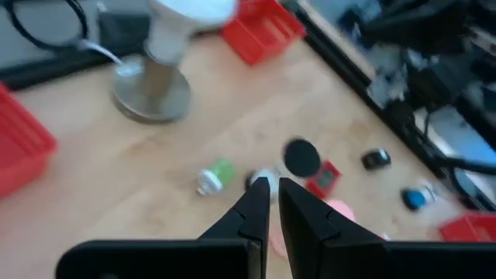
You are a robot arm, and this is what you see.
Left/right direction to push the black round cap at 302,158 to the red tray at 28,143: left.
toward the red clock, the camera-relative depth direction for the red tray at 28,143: farther
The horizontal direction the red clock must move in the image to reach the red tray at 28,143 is left.
